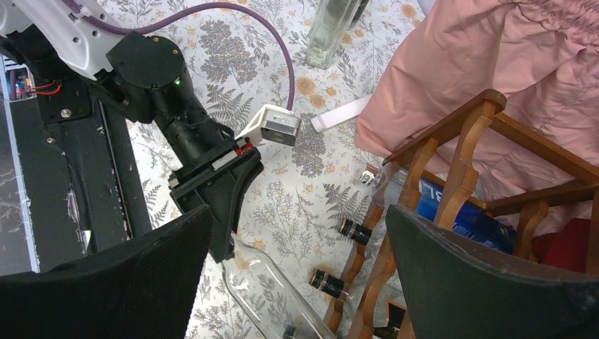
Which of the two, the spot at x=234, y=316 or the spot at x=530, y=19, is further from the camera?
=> Farther: the spot at x=234, y=316
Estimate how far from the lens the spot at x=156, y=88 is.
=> Depth: 27.5 cm.
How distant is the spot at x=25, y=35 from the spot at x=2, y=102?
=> Estimated: 16.6 cm.
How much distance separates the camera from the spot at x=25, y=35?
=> Somewhere near 39.5 cm.
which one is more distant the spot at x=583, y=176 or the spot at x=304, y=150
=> The spot at x=304, y=150 is further away.
